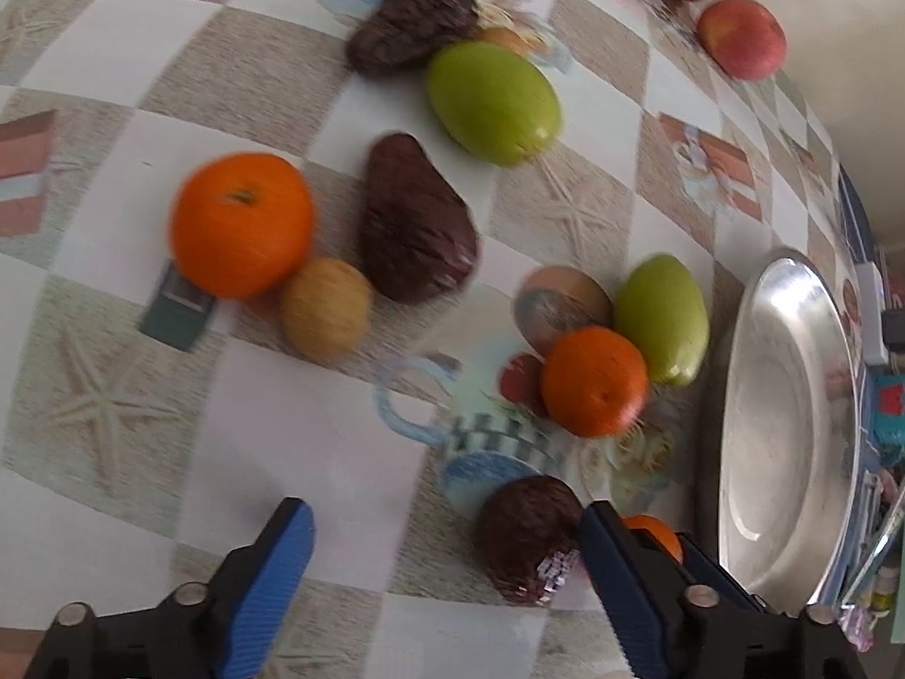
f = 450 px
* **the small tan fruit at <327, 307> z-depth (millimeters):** 108
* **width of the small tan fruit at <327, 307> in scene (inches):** 1
